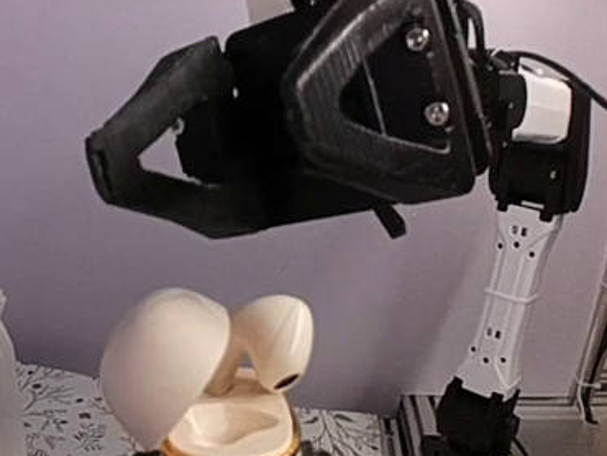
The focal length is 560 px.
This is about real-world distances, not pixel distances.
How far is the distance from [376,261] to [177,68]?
25.20 inches

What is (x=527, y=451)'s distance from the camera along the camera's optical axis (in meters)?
0.677

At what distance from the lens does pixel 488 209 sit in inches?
29.34

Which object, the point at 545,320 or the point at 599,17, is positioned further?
the point at 545,320

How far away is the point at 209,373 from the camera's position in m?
0.076

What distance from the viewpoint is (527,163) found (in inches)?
19.85

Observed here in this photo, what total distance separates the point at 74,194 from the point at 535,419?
2.492 feet

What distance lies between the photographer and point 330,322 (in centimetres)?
79.3

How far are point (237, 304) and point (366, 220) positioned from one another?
21.8 cm

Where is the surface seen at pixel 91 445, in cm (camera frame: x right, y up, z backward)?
(-25.1, -27.0, -61.4)

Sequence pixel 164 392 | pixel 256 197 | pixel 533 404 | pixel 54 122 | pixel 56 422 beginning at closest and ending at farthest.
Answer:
1. pixel 164 392
2. pixel 256 197
3. pixel 56 422
4. pixel 54 122
5. pixel 533 404

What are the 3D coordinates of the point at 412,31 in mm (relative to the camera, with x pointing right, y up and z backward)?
(31, 53, -145)

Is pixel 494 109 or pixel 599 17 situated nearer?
pixel 494 109

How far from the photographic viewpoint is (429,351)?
2.622 ft

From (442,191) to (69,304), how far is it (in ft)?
2.558

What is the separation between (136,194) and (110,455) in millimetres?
584

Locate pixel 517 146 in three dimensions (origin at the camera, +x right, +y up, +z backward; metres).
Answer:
(0.206, 0.074, -0.507)

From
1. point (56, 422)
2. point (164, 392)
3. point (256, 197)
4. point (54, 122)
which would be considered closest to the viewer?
point (164, 392)

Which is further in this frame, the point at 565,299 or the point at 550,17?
the point at 565,299

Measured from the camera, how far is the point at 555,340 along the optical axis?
79.0 cm

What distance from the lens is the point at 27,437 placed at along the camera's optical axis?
60.4cm

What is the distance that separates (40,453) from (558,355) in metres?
0.738

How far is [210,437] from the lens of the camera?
79 mm
